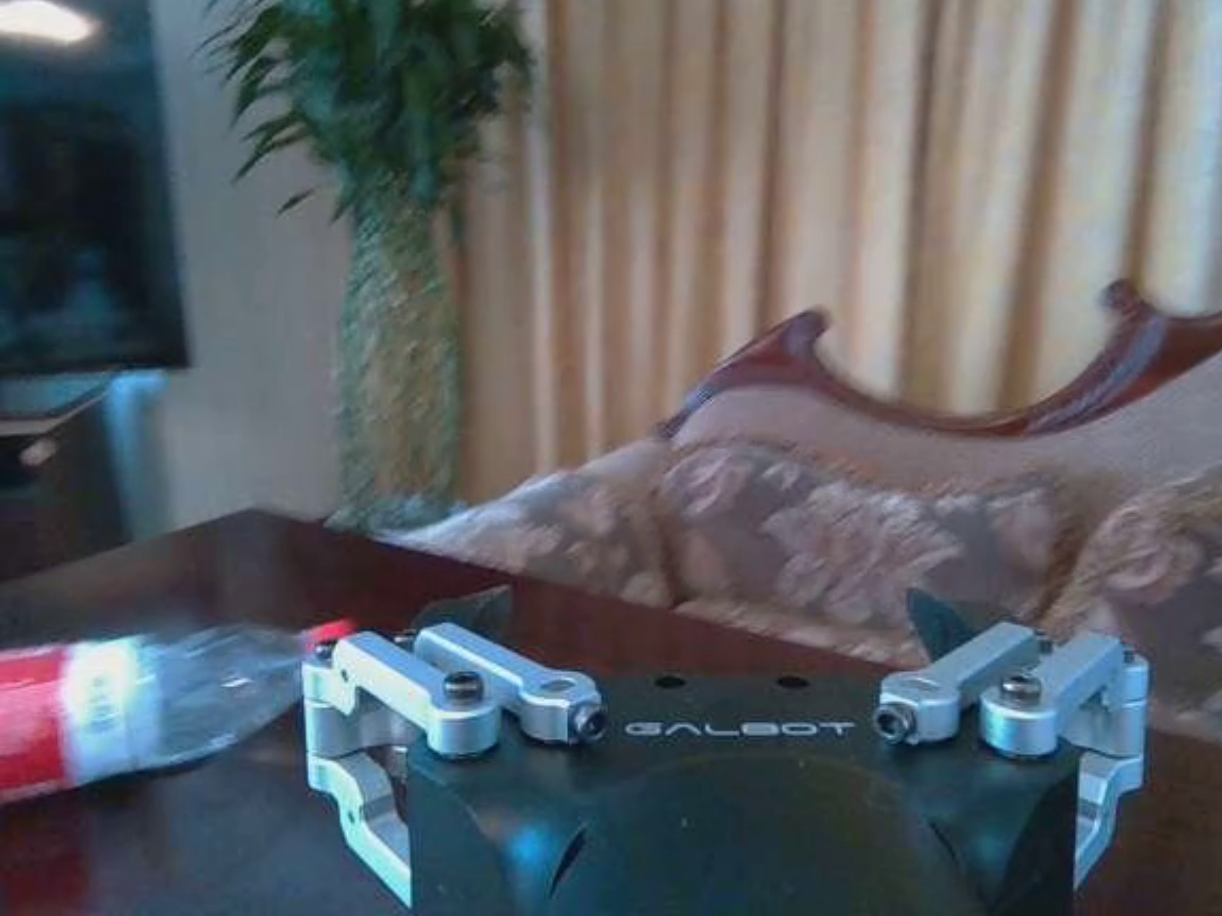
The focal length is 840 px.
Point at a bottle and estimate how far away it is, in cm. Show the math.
Position in the image: (128, 700)
Edge pixels: (167, 641), (182, 761)
Size in the image = sqrt((182 - 167)^2 + (761 - 641)^2) = 121 px
Real size ≈ 5.3 cm
Distance = focal length * real size / size in the image = 840 * 5.3 / 121 = 36.8 cm
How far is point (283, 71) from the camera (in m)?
1.948
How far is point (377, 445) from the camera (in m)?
2.160
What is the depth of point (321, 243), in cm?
279.0
